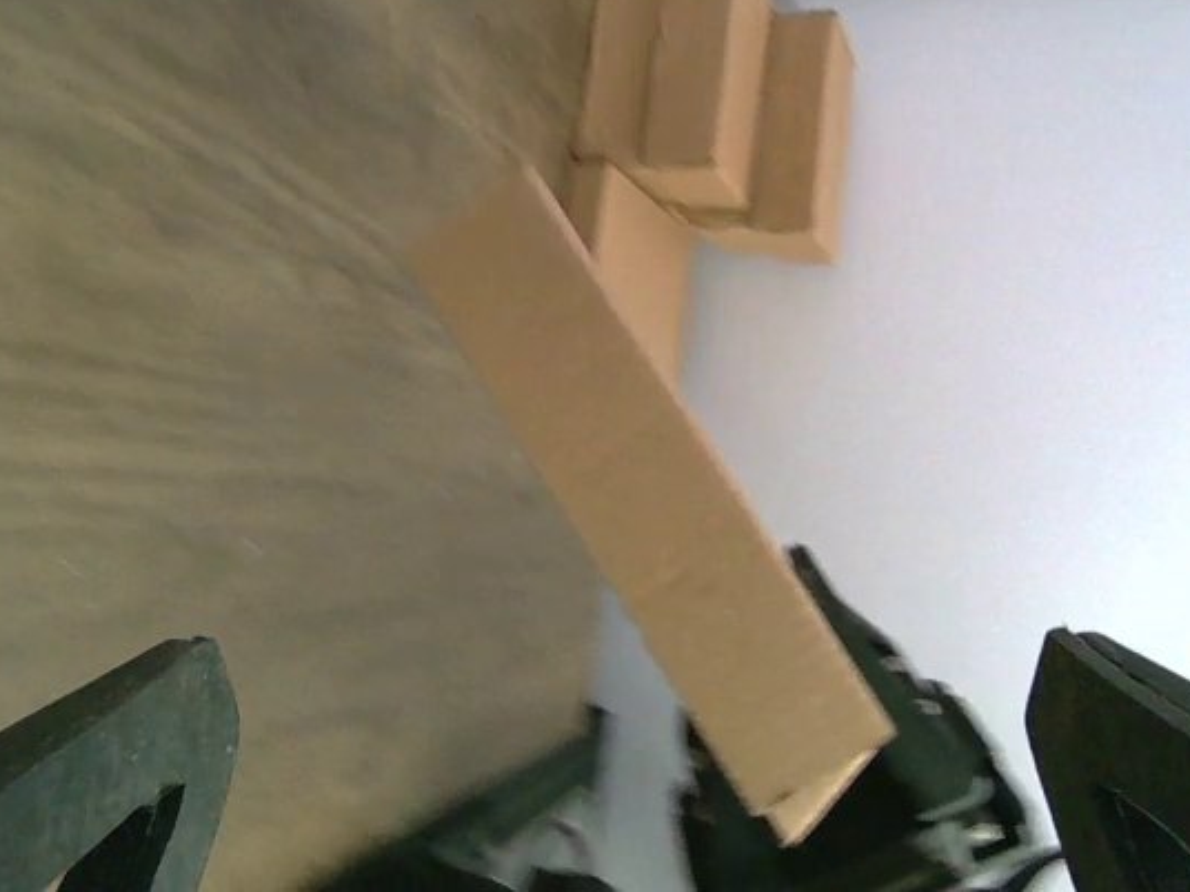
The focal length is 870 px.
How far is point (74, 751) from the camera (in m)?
0.069
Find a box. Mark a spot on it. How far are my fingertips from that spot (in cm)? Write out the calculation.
Where the fingertips would meet: pixel (631, 683), depth ≈ 9.5 cm
Box: pixel (791, 724), depth ≈ 16.4 cm
Ahead = object depth - fingertip depth = 16.4 - 9.5 = 6.9 cm
Right of the fingertips ≈ 3.1 cm
Down from the fingertips ≈ 3.3 cm
Distance = √(ahead² + right² + down²) = √(6.9² + 3.1² + 3.3²) = 8.3 cm
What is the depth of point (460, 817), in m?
0.561
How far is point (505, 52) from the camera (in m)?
0.530
